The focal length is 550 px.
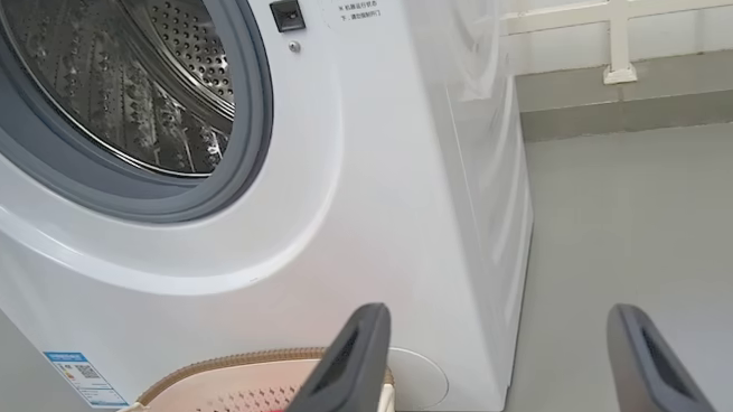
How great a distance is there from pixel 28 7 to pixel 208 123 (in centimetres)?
22.6

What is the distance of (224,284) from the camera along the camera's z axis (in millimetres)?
584

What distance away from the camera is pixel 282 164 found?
497mm

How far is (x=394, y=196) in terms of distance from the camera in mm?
454

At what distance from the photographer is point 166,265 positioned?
0.614 m

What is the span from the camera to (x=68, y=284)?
2.132ft

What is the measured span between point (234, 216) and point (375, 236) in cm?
14.5

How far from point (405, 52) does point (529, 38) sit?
91.9 centimetres

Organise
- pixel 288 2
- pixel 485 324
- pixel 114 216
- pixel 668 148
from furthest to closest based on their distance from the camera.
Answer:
pixel 668 148, pixel 114 216, pixel 485 324, pixel 288 2

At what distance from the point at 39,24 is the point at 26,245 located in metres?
0.274

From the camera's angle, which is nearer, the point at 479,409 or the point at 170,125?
the point at 479,409

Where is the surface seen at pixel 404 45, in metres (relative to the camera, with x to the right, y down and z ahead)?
(0.028, -0.111, 0.384)

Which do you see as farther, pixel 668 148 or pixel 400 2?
pixel 668 148

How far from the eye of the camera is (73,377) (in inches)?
29.99

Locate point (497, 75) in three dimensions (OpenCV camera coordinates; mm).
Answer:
(156, -155, 633)

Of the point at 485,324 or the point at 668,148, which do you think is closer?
the point at 485,324

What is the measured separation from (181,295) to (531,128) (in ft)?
2.487

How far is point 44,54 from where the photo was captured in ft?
2.402

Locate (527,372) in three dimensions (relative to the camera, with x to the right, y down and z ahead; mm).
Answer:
(190, 196, 617)

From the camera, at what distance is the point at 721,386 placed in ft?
1.671

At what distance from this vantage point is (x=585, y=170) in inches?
37.09

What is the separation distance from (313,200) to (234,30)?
147mm

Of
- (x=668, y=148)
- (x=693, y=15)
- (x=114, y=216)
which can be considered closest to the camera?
(x=114, y=216)
